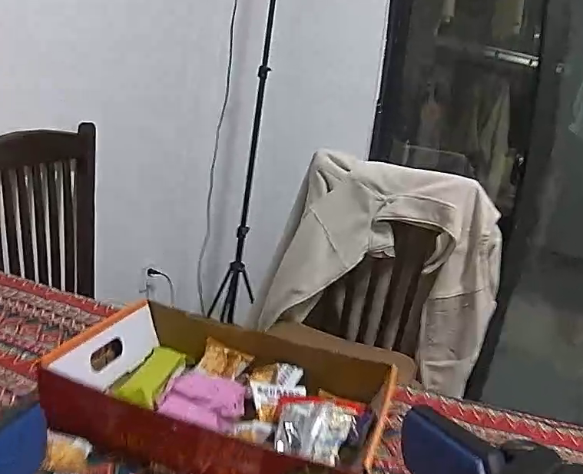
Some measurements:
- Find the depth of point (280, 162). Round it.
- 201 cm
- Which is nearer to us in this shot, point (425, 104) or point (91, 192)?
- point (91, 192)
- Is point (434, 375) further back in the scene than point (578, 78)? Yes or no?
- no
- Looking from the camera, how much further away is point (135, 126) than point (485, 265)? Round it.
- 25 cm
